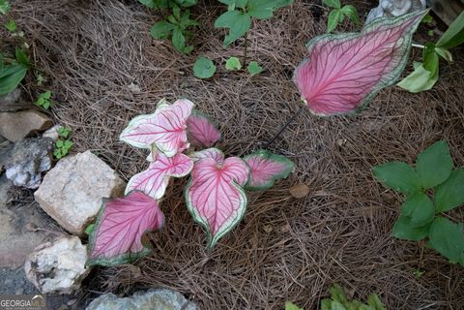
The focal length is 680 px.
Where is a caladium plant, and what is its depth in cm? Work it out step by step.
Pixel: (178, 161)
Edges: (89, 238), (267, 151)
Size in the image = sqrt((267 - 89)^2 + (238 - 151)^2) = 198 px
Actual size ≈ 31.4 cm
Distance from the camera = focal length * actual size / size in the image = 680 * 31.4 / 198 = 107.8 cm
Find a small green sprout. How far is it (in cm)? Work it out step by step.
Pixel: (63, 142)
Edges: (59, 158), (66, 127)
Size in the image = sqrt((66 - 59)^2 + (158 - 127)^2) = 32 px
Actual size ≈ 5.8 cm
Distance from the camera = focal length * actual size / size in the image = 680 * 5.8 / 32 = 123.2 cm
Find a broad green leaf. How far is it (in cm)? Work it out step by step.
Pixel: (434, 165)
Edges: (424, 188), (444, 140)
Size in the image = sqrt((444 - 424)^2 + (188 - 140)^2) = 52 px
Actual size ≈ 7.7 cm
Distance from the camera = focal length * actual size / size in the image = 680 * 7.7 / 52 = 100.7 cm
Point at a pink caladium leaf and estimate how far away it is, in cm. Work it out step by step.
Pixel: (355, 65)
Edges: (302, 98), (427, 11)
Size in the image = sqrt((427 - 302)^2 + (98 - 11)^2) = 152 px
Actual size ≈ 22.1 cm
Distance from the camera = focal length * actual size / size in the image = 680 * 22.1 / 152 = 98.9 cm
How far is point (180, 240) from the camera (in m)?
1.160
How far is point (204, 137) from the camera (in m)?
1.162
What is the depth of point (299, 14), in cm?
128.9
